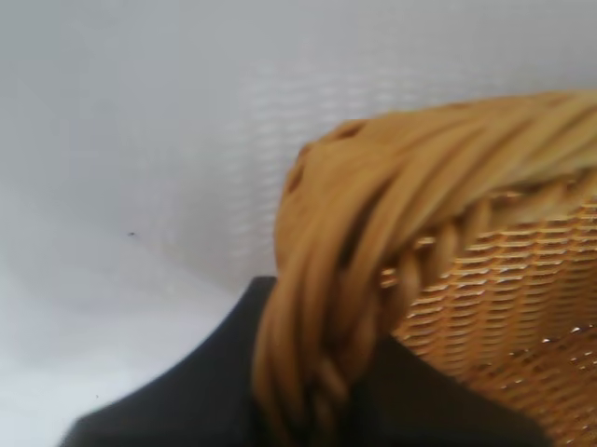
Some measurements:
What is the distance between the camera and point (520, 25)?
19.3 centimetres

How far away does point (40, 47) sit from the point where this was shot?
14.5 centimetres

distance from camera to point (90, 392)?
20.9 centimetres

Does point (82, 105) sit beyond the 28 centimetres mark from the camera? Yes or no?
no

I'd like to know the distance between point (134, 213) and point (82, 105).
4.3 centimetres

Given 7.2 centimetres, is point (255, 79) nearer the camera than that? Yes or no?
no

